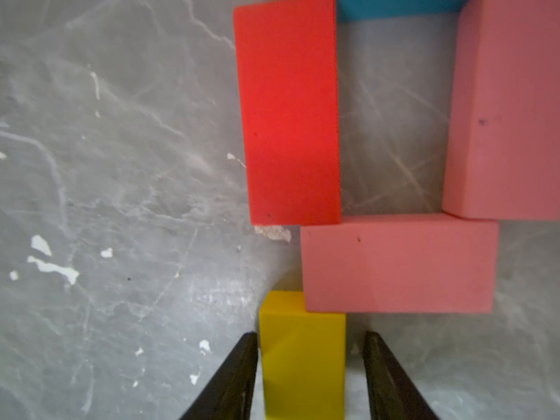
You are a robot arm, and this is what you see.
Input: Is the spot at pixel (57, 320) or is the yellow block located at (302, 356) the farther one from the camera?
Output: spot at pixel (57, 320)
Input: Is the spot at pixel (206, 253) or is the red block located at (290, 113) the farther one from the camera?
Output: spot at pixel (206, 253)
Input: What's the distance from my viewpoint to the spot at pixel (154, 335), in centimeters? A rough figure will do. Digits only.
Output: 11
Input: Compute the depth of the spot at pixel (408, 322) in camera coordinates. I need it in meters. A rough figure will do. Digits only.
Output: 0.09
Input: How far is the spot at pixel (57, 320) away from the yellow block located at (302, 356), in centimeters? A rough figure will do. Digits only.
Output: 12
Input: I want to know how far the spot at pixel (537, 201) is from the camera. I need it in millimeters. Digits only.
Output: 62
